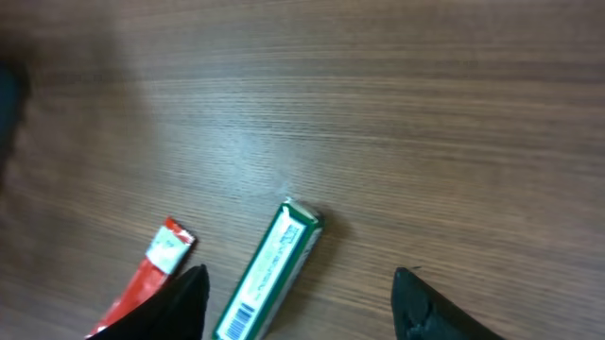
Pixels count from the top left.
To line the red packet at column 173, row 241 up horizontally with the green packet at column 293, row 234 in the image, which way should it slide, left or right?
right
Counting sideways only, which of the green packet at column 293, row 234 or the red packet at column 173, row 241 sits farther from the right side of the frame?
the red packet
